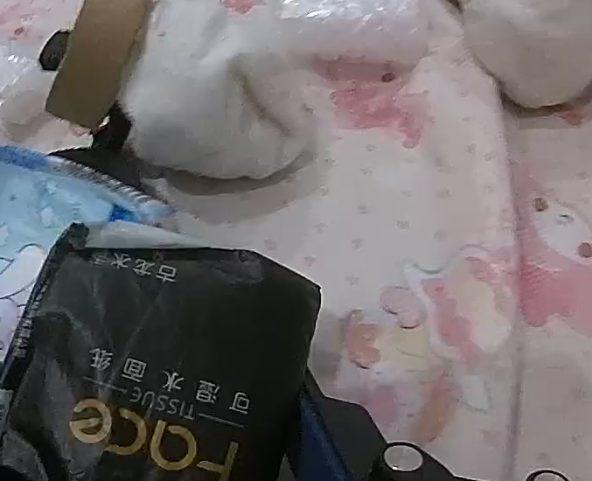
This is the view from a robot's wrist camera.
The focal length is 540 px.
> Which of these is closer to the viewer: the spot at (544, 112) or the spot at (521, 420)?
the spot at (521, 420)
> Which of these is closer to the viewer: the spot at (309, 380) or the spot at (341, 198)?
the spot at (309, 380)
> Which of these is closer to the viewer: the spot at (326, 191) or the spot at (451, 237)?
the spot at (451, 237)
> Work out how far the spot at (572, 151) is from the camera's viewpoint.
18.4 cm
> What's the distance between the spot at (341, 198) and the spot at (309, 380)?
7.2 cm
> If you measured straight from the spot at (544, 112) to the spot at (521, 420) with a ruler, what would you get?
12.3 cm
